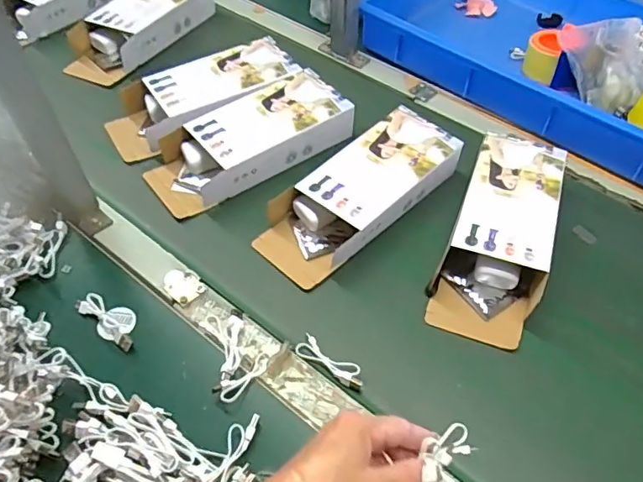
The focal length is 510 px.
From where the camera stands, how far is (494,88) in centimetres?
66.9

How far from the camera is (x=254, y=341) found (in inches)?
19.65

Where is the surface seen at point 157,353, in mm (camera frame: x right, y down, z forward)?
(-151, 105, 485)

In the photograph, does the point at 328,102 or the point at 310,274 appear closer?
the point at 310,274

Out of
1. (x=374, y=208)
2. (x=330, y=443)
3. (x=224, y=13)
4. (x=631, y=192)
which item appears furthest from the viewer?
(x=224, y=13)

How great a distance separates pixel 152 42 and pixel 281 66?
0.23m

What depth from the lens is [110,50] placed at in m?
0.78

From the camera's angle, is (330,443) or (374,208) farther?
(374,208)

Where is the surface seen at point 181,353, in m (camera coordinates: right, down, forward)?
(-0.129, 0.103, 0.482)

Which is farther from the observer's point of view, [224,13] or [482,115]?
[224,13]

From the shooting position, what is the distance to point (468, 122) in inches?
27.72

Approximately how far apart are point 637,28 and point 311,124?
48.9 centimetres

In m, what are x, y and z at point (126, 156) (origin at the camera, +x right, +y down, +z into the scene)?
(-0.241, -0.105, 0.654)

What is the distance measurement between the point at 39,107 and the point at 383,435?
44.7cm

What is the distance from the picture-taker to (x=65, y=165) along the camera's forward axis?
558 millimetres

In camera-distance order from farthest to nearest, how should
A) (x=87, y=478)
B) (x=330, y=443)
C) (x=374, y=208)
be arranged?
(x=374, y=208) > (x=87, y=478) > (x=330, y=443)

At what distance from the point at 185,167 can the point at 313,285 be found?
23.8 cm

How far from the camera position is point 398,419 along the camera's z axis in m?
0.35

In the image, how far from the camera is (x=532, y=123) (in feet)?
2.14

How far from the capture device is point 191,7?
0.82m

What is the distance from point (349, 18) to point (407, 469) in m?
0.63

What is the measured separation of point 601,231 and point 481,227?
0.525ft

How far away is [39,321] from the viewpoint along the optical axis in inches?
19.26
